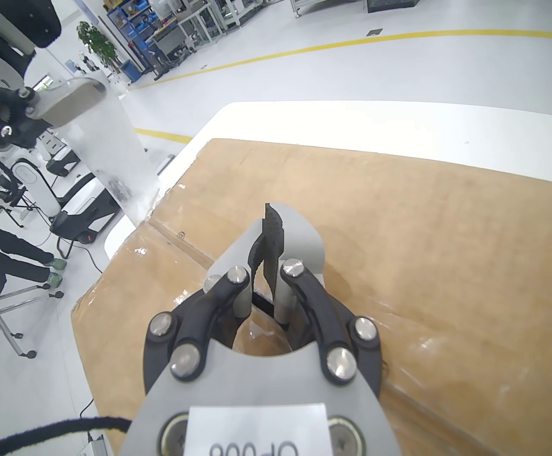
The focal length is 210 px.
- hey which is further back, the surface at <447, 207> or the surface at <389, 141>
- the surface at <389, 141>
- 7000 mm: is the surface at <284, 17> farther than that from the camera?
- no
- Checking: how far is the box at <409, 208> from my camera right now?
- 106 mm
- What's the distance from my viewpoint to the surface at <68, 387>?
- 1128 mm
- Measure how far the box at <409, 208> and the surface at <135, 381> are from each other.
- 190 mm
